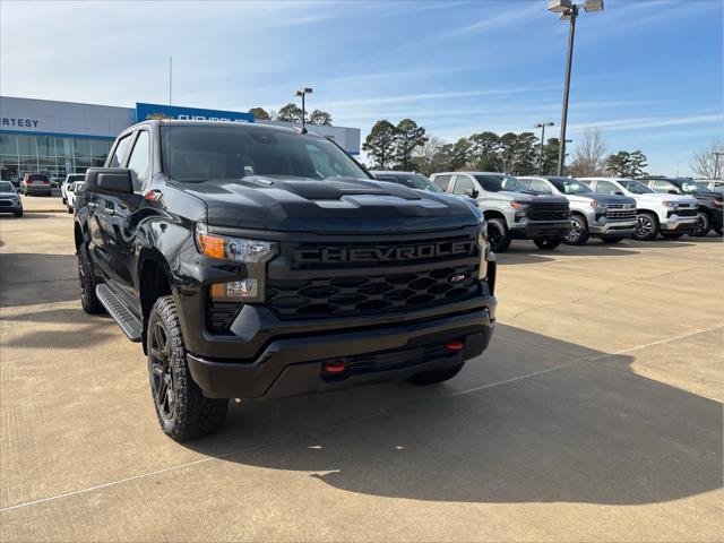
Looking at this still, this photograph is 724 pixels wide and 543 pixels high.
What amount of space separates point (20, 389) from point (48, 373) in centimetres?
33

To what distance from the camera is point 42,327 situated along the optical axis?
546cm

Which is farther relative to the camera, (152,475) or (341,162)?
(341,162)

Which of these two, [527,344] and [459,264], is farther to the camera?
[527,344]

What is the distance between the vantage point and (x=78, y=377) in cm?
407

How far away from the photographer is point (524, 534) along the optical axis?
7.54ft

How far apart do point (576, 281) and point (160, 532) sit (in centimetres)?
749

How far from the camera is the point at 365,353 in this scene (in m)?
2.69

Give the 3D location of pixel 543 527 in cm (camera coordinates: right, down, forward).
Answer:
(79, 111, 234)

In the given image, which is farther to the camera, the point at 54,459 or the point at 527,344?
the point at 527,344

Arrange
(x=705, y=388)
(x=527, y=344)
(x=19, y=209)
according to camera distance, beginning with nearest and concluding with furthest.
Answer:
(x=705, y=388), (x=527, y=344), (x=19, y=209)

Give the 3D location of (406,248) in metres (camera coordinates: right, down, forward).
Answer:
(0.23, -0.12, 2.80)

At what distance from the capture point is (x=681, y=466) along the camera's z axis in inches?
113

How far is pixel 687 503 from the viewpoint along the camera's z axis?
253cm

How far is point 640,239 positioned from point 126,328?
52.0 feet

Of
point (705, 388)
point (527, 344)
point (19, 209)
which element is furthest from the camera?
point (19, 209)

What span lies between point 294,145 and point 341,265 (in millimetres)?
1926

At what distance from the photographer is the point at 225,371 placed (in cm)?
255

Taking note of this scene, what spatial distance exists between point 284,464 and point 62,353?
280cm

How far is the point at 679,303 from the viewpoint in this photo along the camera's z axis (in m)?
6.80

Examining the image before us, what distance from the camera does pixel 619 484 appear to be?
2.69 meters

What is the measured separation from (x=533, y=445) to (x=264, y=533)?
5.29 ft

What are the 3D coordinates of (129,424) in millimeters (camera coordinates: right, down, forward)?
(-1424, 939, 3303)
